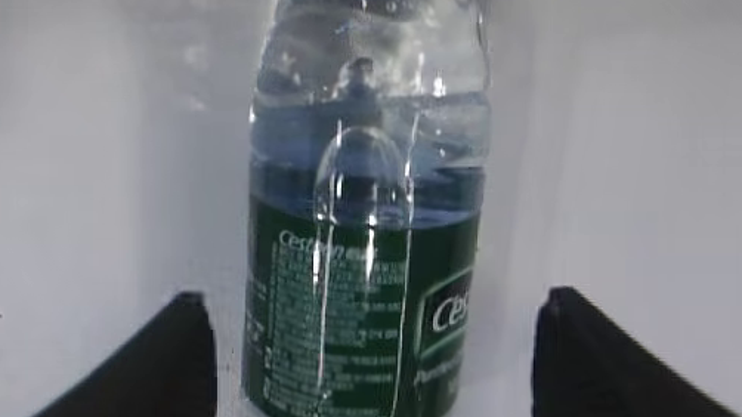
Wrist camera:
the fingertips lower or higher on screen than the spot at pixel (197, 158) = Lower.
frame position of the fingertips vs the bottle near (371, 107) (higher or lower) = Lower.
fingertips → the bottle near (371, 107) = 5.4 centimeters.
